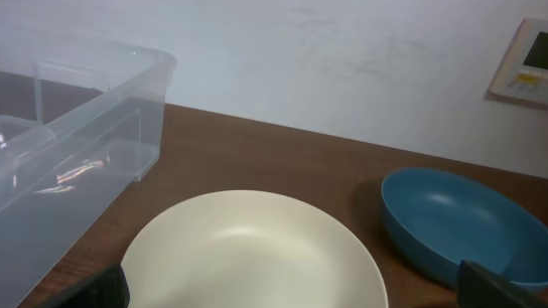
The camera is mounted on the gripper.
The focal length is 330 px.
Operator: Forward distance along the tool axis, fingertips to the white bowl at pixel (252, 273)? Roughly is fine.
Robot: 16 cm ahead.
Operator: Which way should I jog the tool to line it up with the white bowl at pixel (252, 273), left or right?
Robot: Left.
Operator: how far in front of the tool tip is the blue bowl at pixel (455, 222), along the approach
Roughly is fine.
Robot: The blue bowl at pixel (455, 222): 30 cm.
Operator: Does reaching the blue bowl at pixel (455, 222) mean moving the hand left or right?
Robot: Hmm, right.
